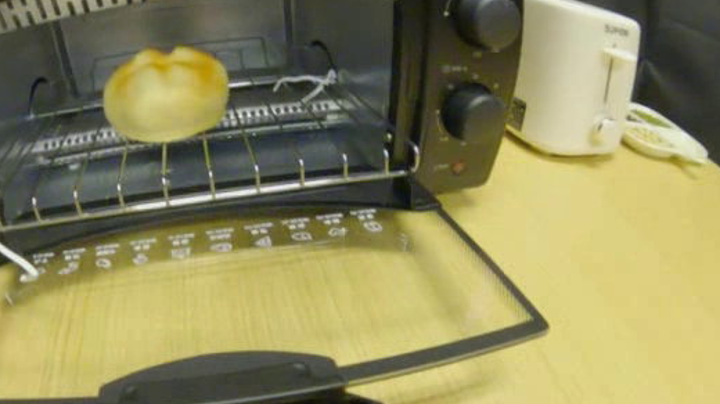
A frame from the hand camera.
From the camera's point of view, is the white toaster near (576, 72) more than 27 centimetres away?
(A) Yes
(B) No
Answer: (A) Yes
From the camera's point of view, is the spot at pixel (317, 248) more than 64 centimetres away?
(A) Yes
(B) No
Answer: (B) No
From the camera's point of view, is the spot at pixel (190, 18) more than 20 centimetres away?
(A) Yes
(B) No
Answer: (A) Yes
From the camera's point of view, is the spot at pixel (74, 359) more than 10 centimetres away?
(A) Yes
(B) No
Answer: (A) Yes
